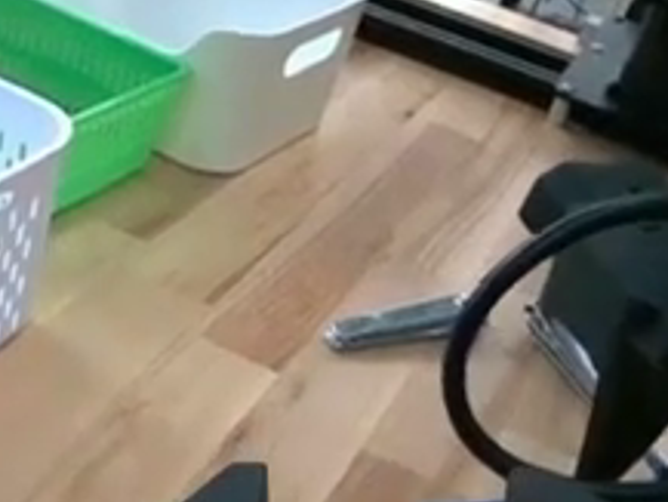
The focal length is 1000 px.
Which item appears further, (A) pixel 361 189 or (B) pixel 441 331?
(A) pixel 361 189

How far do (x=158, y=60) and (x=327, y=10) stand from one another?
9.4 cm

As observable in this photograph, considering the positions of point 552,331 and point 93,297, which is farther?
point 552,331

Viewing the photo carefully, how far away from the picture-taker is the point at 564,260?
0.306 metres

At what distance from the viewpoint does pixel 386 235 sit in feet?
1.676

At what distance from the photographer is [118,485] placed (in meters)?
0.330

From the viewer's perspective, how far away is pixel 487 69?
0.720 m

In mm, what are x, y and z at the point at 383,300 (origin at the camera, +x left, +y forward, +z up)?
(-22, 461, -23)

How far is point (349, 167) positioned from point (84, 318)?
21.1 centimetres

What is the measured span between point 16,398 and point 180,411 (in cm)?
5.9

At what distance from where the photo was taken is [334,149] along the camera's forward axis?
0.578 metres

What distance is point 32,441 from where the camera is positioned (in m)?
0.337

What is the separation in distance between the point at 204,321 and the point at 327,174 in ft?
0.529

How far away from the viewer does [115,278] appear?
0.427 metres

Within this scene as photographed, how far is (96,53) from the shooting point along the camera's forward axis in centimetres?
50.5

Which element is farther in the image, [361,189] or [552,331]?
[361,189]

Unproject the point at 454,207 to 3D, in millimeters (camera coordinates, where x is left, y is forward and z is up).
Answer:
(-65, 554, 22)

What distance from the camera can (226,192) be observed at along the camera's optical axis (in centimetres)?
51.0

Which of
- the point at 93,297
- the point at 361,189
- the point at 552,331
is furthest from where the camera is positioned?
the point at 361,189

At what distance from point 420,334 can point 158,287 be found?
11.6cm

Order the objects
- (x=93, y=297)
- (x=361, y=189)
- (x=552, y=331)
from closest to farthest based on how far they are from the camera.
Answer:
(x=93, y=297), (x=552, y=331), (x=361, y=189)

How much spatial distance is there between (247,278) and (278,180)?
0.099 meters

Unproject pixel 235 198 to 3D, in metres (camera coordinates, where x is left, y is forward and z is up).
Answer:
(0.050, 0.509, 0.026)
